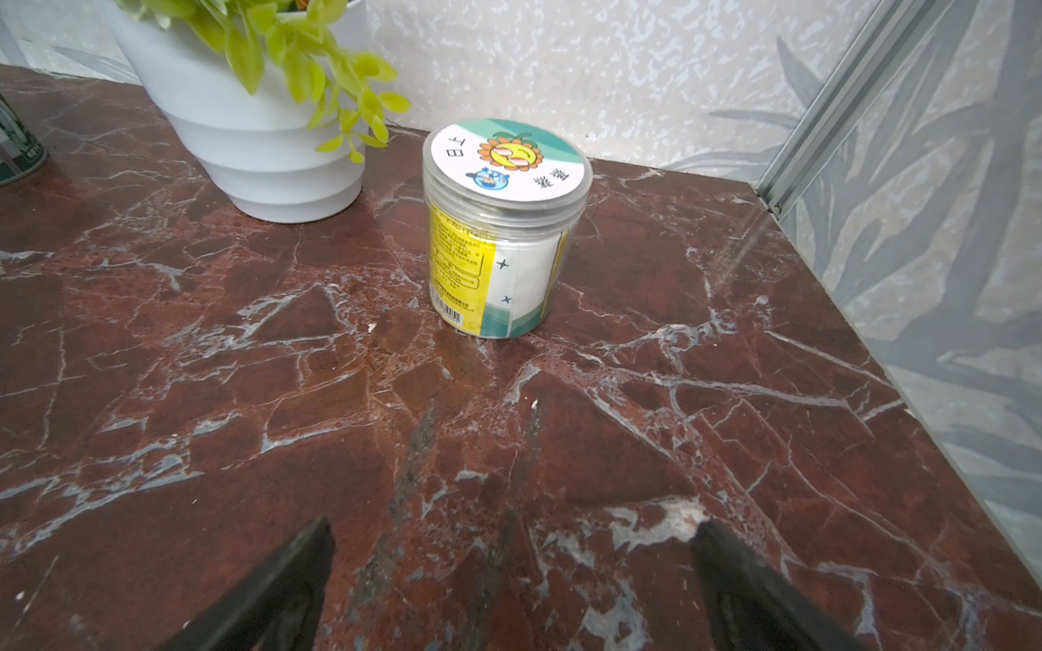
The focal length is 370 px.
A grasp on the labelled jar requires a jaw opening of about 7.1 centimetres.
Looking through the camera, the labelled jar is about 16.2 centimetres away.
